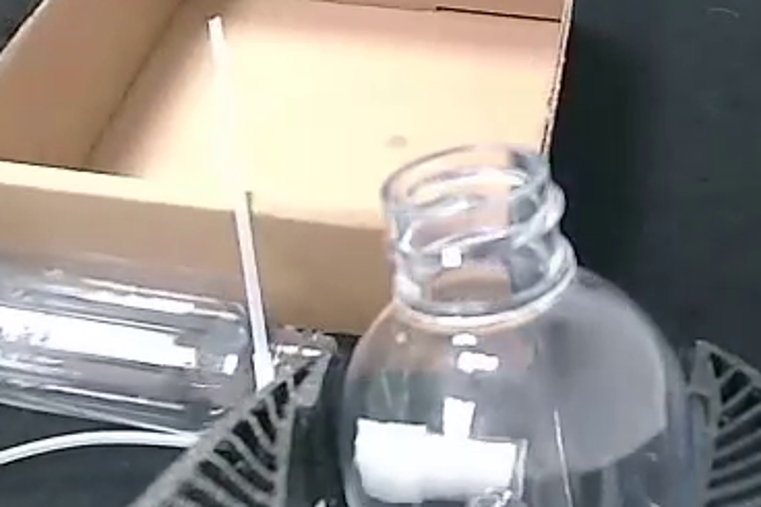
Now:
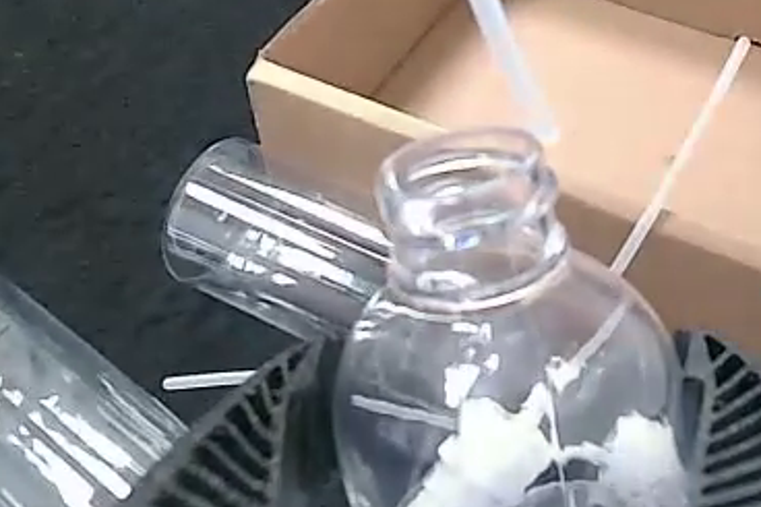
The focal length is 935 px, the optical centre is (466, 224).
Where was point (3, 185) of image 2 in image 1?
out of view
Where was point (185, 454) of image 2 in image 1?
on the gripper
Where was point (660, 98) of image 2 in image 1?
[375, 84]
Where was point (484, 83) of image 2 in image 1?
[203, 111]
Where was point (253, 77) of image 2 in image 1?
out of view
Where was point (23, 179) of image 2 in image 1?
out of view
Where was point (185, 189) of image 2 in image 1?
out of view
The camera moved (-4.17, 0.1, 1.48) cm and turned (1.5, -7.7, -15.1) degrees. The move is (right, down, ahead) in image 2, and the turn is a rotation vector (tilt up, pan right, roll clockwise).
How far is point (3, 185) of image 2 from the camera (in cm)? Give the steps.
Match in image 1: out of view, so can't triangulate
Depth by eye ≈ 28.7 cm
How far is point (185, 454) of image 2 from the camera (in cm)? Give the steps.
Match in image 1: it moves with the camera, so can't triangulate
Depth by eye ≈ 10.4 cm
